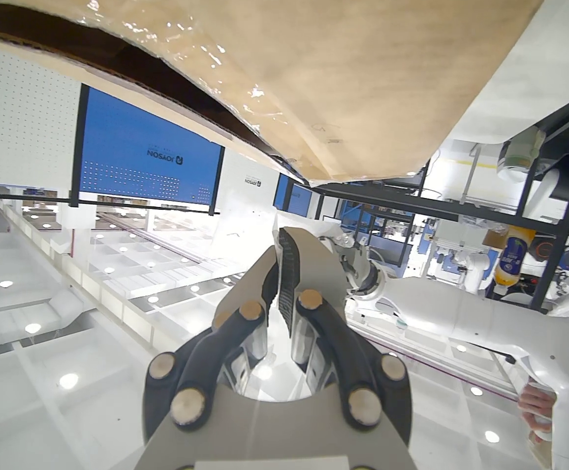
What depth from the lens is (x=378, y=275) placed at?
16.35 inches

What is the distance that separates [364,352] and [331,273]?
32mm

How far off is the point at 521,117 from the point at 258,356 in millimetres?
533

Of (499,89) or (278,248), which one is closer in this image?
(278,248)

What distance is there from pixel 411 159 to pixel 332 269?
131 millimetres

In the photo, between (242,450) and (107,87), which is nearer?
(242,450)

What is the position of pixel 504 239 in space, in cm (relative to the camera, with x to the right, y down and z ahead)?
(65.4, 1.6, 67.5)

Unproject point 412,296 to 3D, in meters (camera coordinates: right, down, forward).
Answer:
(0.225, 0.114, 0.419)

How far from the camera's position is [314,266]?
0.098 m

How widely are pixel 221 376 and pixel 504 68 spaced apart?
422 millimetres

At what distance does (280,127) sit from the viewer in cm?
14.9

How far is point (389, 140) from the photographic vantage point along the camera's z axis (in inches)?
5.73

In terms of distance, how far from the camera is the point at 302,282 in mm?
95

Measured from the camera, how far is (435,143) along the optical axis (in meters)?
0.139

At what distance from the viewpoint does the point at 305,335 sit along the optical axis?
0.084 metres

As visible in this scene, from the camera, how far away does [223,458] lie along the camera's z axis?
0.161 ft

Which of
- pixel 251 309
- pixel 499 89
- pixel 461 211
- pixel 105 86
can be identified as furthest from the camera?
pixel 461 211

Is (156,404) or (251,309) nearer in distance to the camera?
(156,404)

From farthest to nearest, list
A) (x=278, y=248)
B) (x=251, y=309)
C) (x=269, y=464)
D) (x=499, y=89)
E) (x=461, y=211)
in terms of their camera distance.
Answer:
(x=461, y=211), (x=499, y=89), (x=278, y=248), (x=251, y=309), (x=269, y=464)

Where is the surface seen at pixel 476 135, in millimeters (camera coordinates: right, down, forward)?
(406, -208, 478)

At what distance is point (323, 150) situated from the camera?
0.186 meters

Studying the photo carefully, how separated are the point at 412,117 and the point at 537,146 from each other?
944 millimetres

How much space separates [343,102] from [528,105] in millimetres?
414
